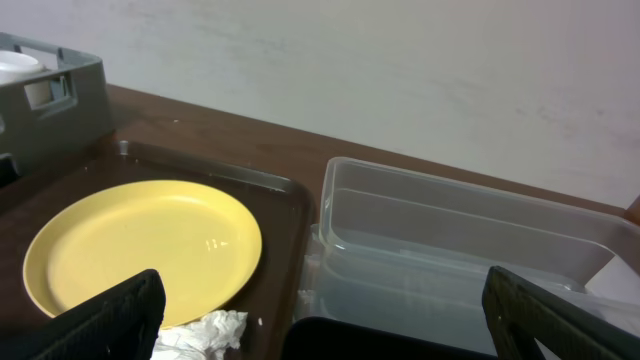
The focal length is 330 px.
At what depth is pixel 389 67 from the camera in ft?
1.772

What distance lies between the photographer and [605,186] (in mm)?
594

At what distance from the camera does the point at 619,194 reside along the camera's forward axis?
1.962ft

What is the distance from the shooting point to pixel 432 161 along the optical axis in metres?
0.613

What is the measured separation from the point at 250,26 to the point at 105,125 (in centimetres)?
27.2

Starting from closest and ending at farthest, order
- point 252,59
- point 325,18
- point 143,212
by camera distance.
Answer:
point 143,212
point 325,18
point 252,59

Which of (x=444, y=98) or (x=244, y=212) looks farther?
(x=444, y=98)

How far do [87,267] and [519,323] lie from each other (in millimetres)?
309

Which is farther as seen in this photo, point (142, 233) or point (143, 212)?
point (143, 212)

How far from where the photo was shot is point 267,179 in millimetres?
423

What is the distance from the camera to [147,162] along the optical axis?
0.417 meters

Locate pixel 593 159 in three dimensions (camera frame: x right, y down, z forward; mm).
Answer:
(493, -34, 573)

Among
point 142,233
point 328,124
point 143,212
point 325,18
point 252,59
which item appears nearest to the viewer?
point 142,233

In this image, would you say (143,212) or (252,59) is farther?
(252,59)

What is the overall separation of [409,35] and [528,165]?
32.6 centimetres

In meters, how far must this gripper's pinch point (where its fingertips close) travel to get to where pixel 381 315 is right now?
0.178

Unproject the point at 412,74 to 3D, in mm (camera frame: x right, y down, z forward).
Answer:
(160, -174, 541)

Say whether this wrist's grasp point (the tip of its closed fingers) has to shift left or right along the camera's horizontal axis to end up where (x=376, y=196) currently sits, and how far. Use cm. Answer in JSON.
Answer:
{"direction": "right", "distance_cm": 6.1}

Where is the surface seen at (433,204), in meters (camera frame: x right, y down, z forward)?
(0.121, 0.027, 0.337)

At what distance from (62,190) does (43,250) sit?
0.105 metres

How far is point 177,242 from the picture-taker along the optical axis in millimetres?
309

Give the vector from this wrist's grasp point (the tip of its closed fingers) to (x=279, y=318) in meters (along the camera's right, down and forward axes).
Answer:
(-0.031, 0.080, 0.171)

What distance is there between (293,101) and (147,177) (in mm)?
293

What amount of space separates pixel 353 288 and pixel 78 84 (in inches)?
16.18

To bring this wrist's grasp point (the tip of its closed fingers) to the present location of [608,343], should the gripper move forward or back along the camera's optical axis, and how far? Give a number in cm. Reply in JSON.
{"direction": "back", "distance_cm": 3.9}

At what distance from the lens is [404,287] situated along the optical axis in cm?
22.8

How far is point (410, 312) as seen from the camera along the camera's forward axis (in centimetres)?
24.2
